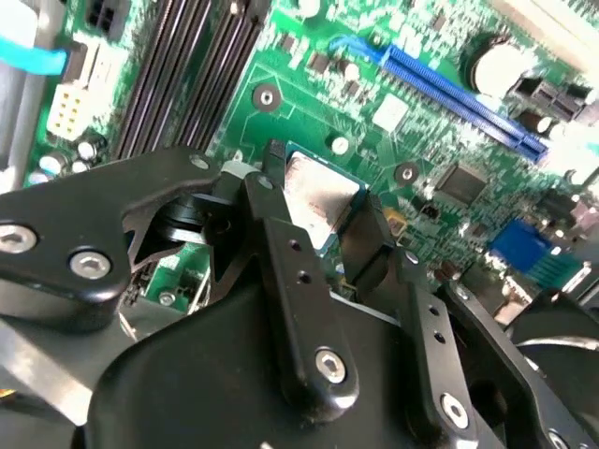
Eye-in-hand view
Looking at the green motherboard located at x=412, y=112 and the point at x=241, y=290, the one further back is the green motherboard located at x=412, y=112.
The straight-line distance between the point at x=155, y=396 and the green motherboard located at x=412, y=112 is 6.0 inches.
By my estimate, the point at x=73, y=332 is 2.4 inches from the camera.
The cpu located at x=314, y=187 lies at roughly 5.9 inches from the camera.
The scene depth at the point at x=150, y=123 is 6.0 inches.
